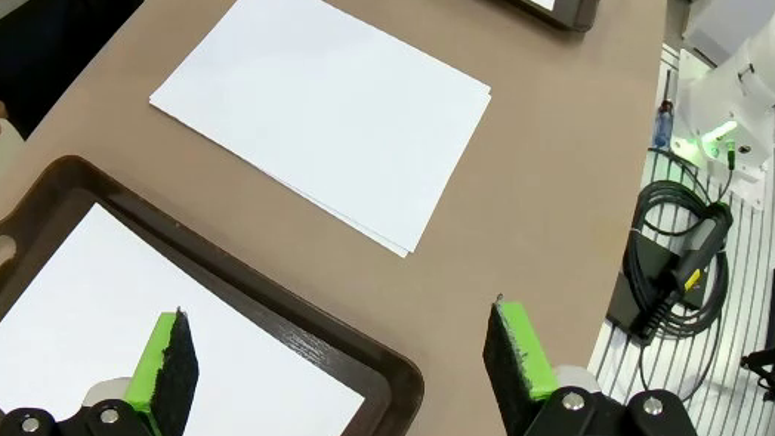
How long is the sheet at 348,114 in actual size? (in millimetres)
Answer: 292 mm
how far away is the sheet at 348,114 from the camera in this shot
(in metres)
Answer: 0.54 m
